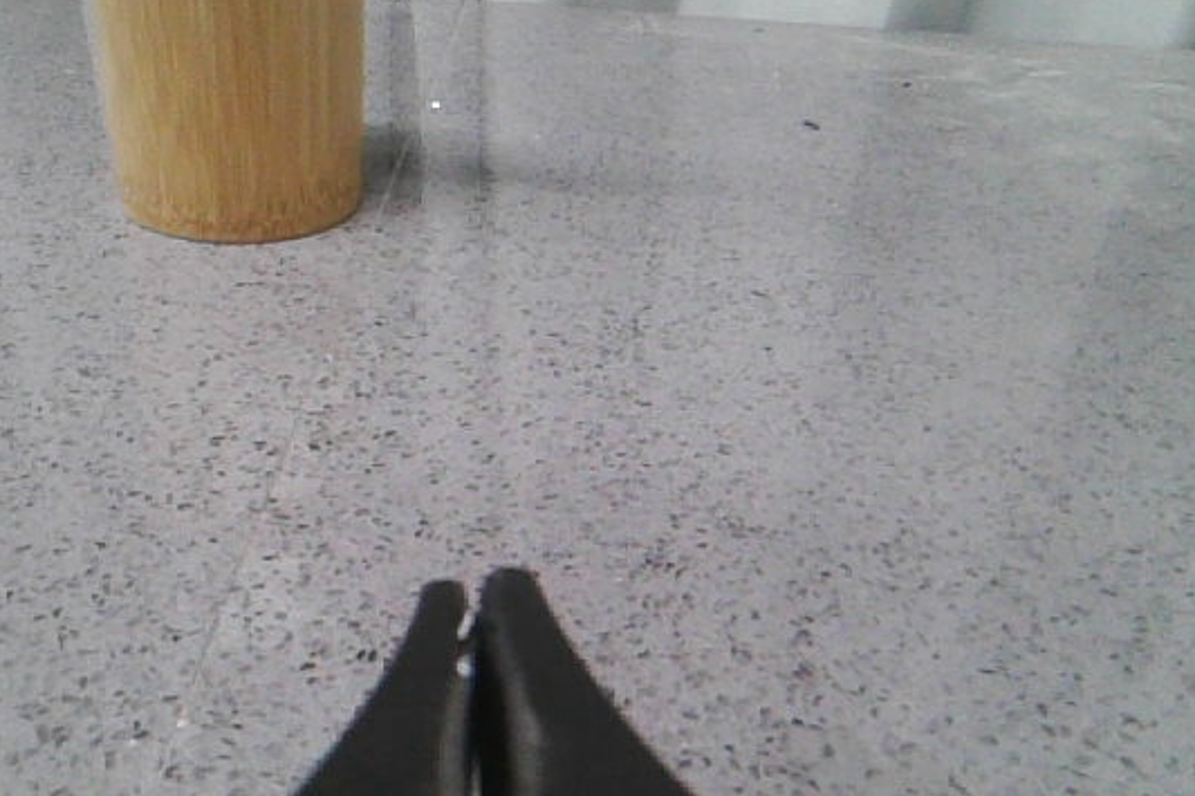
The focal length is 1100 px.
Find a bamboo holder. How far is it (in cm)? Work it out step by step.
Position in the image: (218, 34)
Opposite edges: (95, 44), (364, 44)
Size in the image = 364 - 95 = 269 px
Physical size ≈ 7.9 cm
Depth = focal length · physical size / size in the image = 1100 · 7.9 / 269 = 32.3 cm
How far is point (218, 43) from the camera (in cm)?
30.8
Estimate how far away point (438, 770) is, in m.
0.077
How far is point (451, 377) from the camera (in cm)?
28.1
